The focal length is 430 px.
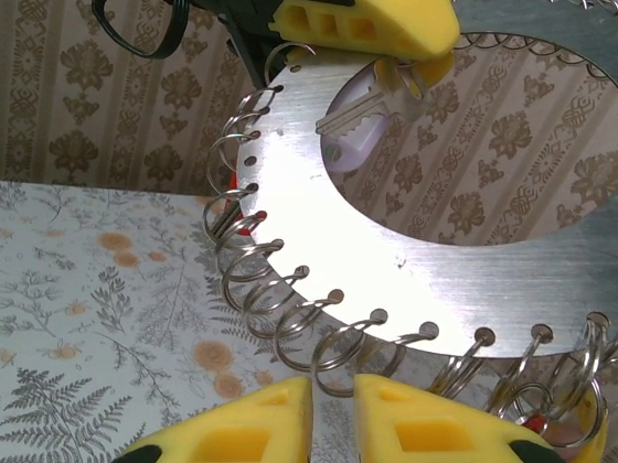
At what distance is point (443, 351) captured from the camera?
0.290 feet

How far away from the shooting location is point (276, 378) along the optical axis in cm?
44.8

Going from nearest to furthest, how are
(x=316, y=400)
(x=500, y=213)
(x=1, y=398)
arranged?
(x=1, y=398), (x=316, y=400), (x=500, y=213)

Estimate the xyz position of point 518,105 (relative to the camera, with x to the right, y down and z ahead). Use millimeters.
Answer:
(311, -188, 622)

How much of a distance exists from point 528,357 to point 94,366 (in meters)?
0.390

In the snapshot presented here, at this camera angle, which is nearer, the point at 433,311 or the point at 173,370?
the point at 433,311

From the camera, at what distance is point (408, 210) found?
0.776 metres

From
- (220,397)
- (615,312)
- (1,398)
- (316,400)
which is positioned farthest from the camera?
(316,400)

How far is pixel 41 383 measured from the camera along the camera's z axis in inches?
13.92

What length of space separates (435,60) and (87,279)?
1.482ft

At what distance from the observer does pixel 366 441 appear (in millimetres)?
72

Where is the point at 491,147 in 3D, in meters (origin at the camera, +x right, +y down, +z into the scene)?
(0.284, -0.131, 0.655)

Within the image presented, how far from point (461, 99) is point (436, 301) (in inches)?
26.99

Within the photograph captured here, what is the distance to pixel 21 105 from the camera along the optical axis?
2.034 ft

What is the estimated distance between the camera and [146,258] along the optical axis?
546 mm

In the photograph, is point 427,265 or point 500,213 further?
point 500,213

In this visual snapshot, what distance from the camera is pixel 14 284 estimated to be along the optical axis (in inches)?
17.06

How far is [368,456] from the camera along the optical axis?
0.230 ft

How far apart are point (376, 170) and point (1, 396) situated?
2.204ft

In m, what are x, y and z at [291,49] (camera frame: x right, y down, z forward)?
(-0.006, -0.069, 0.164)

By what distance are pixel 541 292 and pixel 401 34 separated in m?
0.092

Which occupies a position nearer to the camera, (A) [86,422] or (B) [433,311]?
(B) [433,311]

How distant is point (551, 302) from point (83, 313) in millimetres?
445
